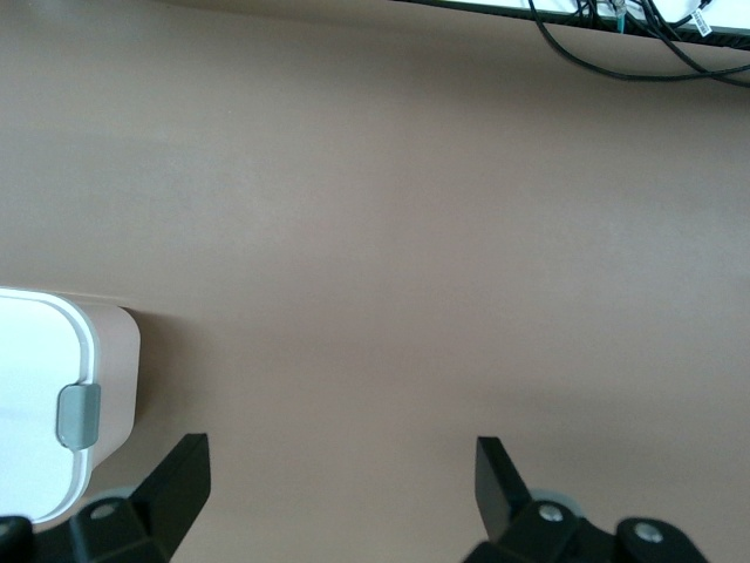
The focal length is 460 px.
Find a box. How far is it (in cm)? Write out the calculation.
Location: (66, 411)
Opposite edges: (69, 300), (69, 507)
Span in the image = 507 - 300 = 207 px
Real span ≈ 21.2 cm
Depth = focal length · real span / span in the image = 460 · 21.2 / 207 = 47.1 cm
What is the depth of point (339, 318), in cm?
59.9
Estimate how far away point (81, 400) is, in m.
0.444
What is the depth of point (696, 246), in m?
0.590
